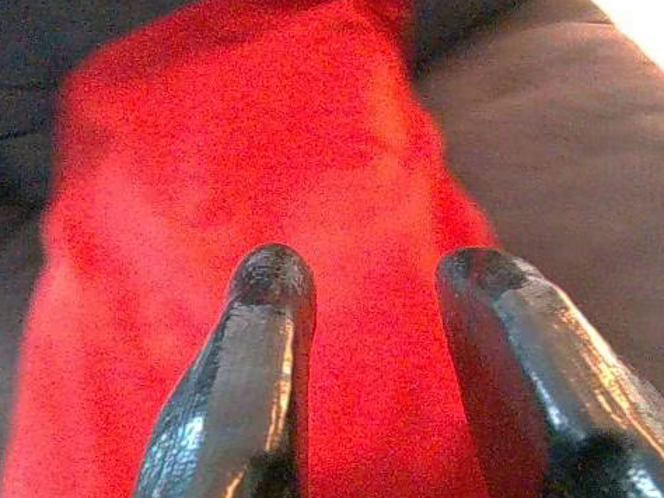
Looking through the camera, the spot at (614,293) is about 31cm away.
Seen from the camera, the spot at (215,155) lies further off than the spot at (458,293) by about 35cm.
The distance separating the spot at (568,157) and the spot at (614,293) is roughly 13cm.
The distance separating the spot at (458,293) and the spot at (215,155) is roughly 37cm.
Of the two, the spot at (646,333) and the spot at (601,125), the one nearest the camera is the spot at (646,333).
The distance from the camera to the spot at (568,157) is 40cm.
The z-distance from the camera to the spot at (619,176) is 37cm.
Between the spot at (619,176) and the spot at (646,333), the distance is 13cm.
